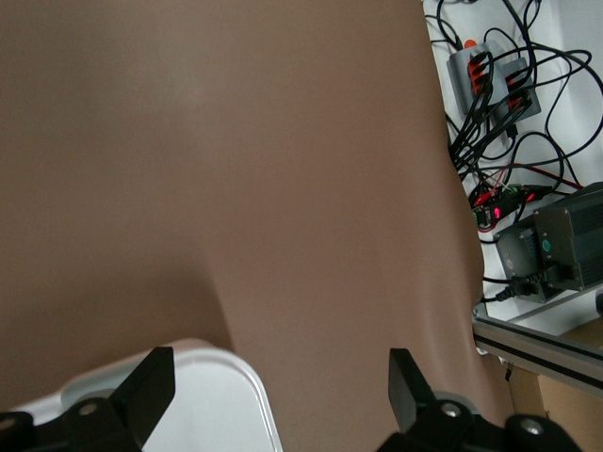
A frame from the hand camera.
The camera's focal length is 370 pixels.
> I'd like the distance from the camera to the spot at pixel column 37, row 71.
41.1 centimeters
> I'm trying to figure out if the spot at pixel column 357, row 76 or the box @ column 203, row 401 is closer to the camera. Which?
the box @ column 203, row 401
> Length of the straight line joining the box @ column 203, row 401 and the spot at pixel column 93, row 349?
19.5 centimeters
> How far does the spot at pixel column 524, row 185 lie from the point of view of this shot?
60.8 centimeters
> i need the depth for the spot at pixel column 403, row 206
54.4 centimeters
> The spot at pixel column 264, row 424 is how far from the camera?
32.9 centimeters
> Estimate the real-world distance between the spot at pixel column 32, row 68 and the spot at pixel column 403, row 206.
49.7 centimeters
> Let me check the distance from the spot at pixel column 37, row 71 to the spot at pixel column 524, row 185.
70.8 centimeters
